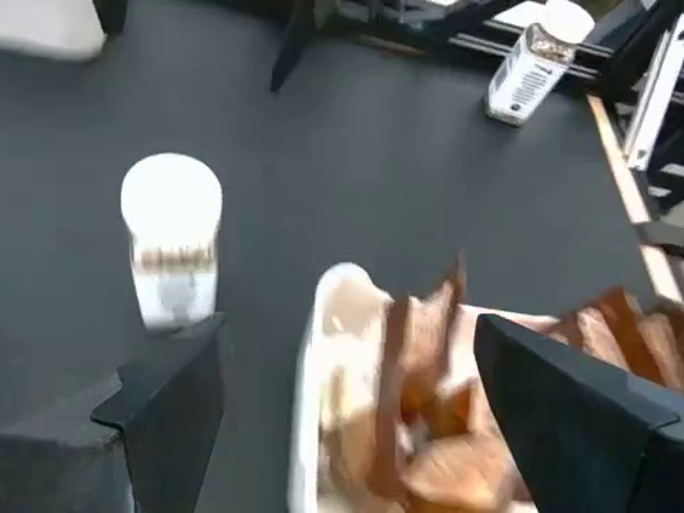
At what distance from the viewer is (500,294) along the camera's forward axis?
1.214 ft

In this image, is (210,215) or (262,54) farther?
(262,54)

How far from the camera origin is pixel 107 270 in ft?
0.950

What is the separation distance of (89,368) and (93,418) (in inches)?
9.12

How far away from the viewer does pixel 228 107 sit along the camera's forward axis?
394mm

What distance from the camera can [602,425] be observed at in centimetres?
6.8

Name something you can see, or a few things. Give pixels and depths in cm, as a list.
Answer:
- jar (170, 237): 19.9 cm

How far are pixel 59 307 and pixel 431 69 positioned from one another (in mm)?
426

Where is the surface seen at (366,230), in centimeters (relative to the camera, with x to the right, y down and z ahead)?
(1.9, -2.1, 36.6)

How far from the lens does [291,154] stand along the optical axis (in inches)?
15.21

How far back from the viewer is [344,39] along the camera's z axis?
1.613ft

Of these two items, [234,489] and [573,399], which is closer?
[573,399]

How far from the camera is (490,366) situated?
10.0 centimetres

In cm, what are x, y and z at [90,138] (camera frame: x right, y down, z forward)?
(-19.2, -9.0, 33.9)

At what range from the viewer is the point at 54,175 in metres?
0.314

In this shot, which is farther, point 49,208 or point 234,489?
point 49,208

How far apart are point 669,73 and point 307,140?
1.280 ft

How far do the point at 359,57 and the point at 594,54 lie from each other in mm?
290
